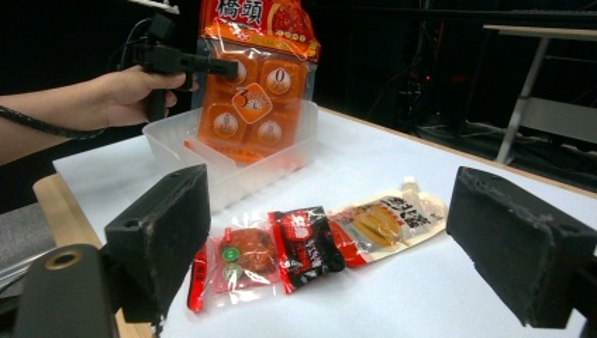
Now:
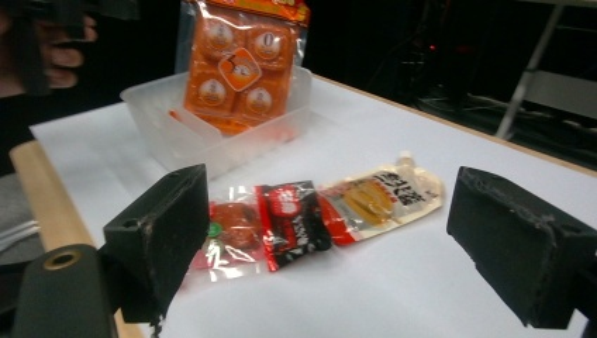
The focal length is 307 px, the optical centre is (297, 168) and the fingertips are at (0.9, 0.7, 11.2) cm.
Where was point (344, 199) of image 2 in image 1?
[353, 223]
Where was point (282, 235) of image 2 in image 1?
[296, 258]
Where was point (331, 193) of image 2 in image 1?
[341, 218]
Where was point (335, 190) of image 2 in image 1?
[345, 215]
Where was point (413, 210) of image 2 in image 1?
[419, 232]
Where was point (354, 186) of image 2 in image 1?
[362, 211]
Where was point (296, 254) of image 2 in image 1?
[310, 276]
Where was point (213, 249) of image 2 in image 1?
[232, 274]
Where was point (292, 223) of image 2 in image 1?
[305, 246]
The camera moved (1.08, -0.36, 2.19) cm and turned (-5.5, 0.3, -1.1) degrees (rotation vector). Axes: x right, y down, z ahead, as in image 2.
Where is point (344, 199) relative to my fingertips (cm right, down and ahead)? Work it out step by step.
In image 1: (353, 223)
Lens distortion: small
Without the rotation = (353, 223) rotated by (5.5, -0.3, 1.1) degrees = (350, 194)
Parallax in x = 350 - 344 = 6 px, too small to triangulate
Depth: about 33.6 cm
Right of the camera = (x - centre x) * depth / focal length = (344 - 297) * 33.6 / 307 = 5.1 cm
Down from the camera = (y - centre y) * depth / focal length = (199 - 168) * 33.6 / 307 = 3.4 cm
Offset = (right, down, depth) - fingertips = (5.1, 3.4, 33.6) - (0.9, 0.7, 11.2) = (4.2, 2.7, 22.4) cm
Between the fingers? no
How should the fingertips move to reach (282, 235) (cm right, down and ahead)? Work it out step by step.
In image 1: (296, 258)
Lens distortion: small
Without the rotation = (296, 258) rotated by (5.5, -0.3, 1.1) degrees = (293, 227)
Parallax in x = 293 - 282 = 11 px
Pixels from centre = 293 - 297 = -4 px
Depth = (focal length * move right - pixels from centre * move ahead) / parallax = (307 * 1.08 - (-4) * 2.19) / 11 = (331.56 - (-8.76)) / 11 = 340.32 / 11 = 30.9 cm
Right of the camera = (x - centre x) * depth / focal length = (282 - 297) * 30.9 / 307 = -1.5 cm
Down from the camera = (y - centre y) * depth / focal length = (235 - 168) * 30.9 / 307 = 6.7 cm
Offset = (right, down, depth) - fingertips = (-1.5, 6.7, 30.9) - (0.9, 0.7, 11.2) = (-2.4, 6.0, 19.7) cm
Between the fingers? no
